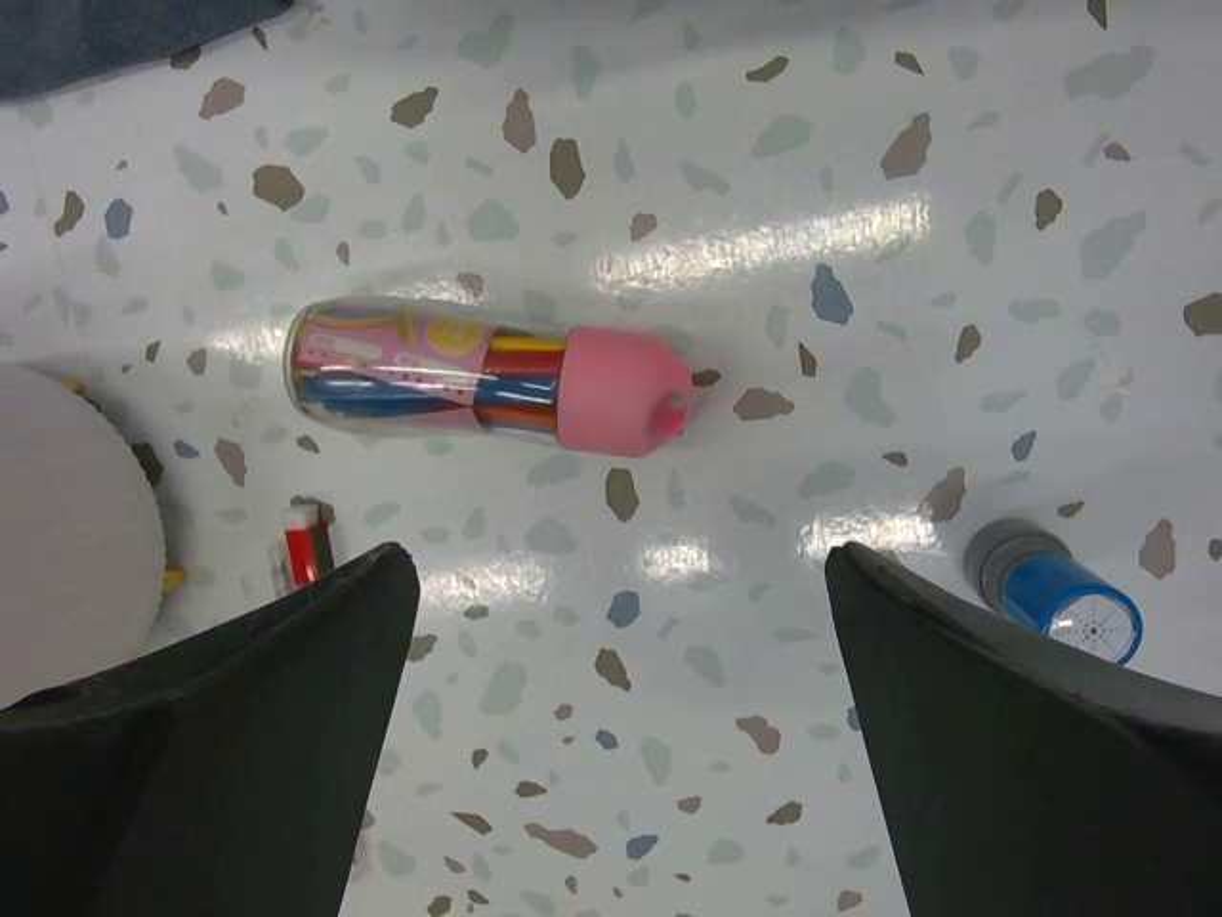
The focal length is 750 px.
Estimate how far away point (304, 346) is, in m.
0.24
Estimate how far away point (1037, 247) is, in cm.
24.6
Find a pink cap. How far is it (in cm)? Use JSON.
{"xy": [625, 386], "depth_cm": 23.5}
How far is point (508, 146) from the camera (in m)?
0.27
